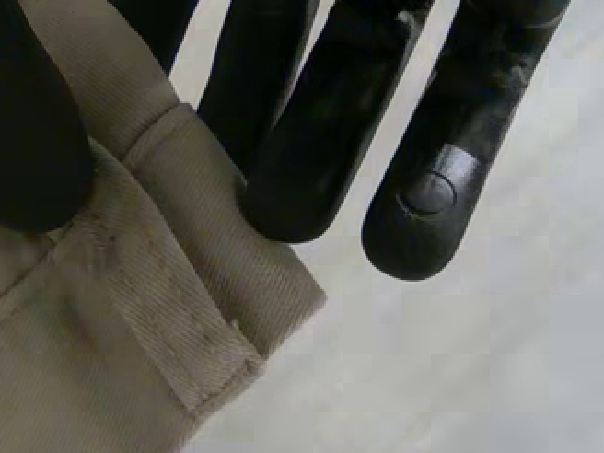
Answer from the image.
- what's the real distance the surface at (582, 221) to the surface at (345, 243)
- 22.2 cm
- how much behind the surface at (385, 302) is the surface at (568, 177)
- 9.7 cm
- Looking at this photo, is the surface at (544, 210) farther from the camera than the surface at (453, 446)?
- Yes
